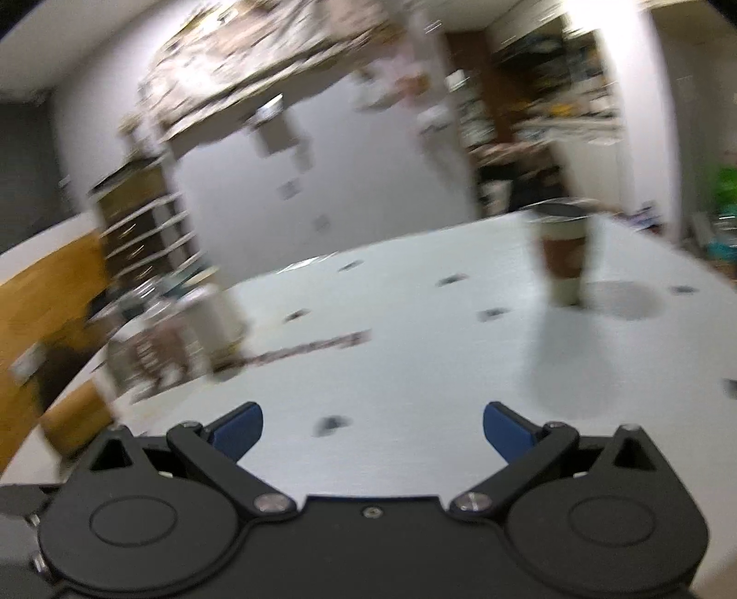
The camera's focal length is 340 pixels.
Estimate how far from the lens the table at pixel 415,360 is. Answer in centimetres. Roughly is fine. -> The depth is 34 centimetres.
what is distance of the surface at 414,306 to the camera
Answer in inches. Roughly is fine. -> The camera is 17 inches from the surface at 414,306.
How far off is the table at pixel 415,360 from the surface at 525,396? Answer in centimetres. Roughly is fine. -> That's roughly 12 centimetres.
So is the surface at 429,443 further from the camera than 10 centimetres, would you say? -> yes
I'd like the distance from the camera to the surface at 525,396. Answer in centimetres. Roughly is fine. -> The depth is 25 centimetres.
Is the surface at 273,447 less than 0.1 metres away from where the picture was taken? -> no
